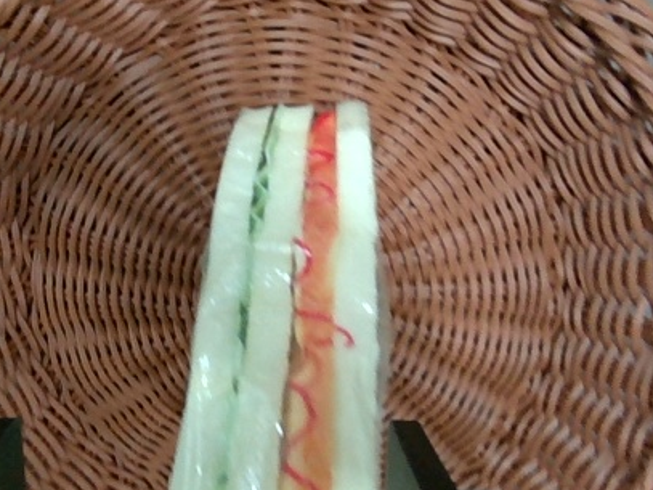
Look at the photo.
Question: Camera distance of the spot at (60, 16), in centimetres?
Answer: Somewhere near 20.1 cm.

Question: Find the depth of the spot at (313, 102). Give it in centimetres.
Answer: Its depth is about 23.1 cm.

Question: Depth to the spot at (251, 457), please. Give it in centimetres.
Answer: The depth is 15.2 cm.

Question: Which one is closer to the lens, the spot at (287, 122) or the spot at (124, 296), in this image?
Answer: That's the spot at (287, 122).

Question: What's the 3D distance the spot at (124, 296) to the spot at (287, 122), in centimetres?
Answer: ~10.2 cm

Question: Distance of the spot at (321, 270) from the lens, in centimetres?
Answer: I'd estimate 18.0 cm.

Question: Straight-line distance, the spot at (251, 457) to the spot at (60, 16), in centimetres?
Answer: Somewhere around 15.6 cm.

